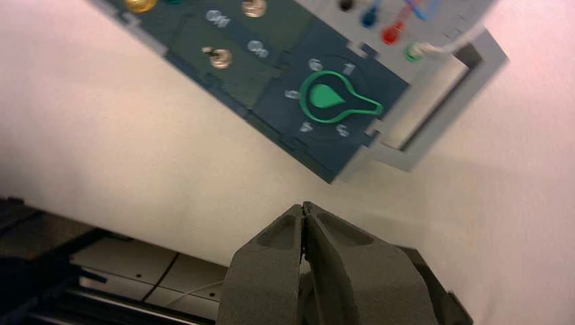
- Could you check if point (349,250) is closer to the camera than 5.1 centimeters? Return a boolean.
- false
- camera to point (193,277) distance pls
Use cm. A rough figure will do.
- 46 centimeters
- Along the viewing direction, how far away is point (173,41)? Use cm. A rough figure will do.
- 27 centimeters
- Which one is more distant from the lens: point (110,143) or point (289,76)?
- point (110,143)
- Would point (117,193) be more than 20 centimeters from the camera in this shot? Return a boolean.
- true
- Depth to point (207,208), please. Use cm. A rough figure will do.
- 38 centimeters
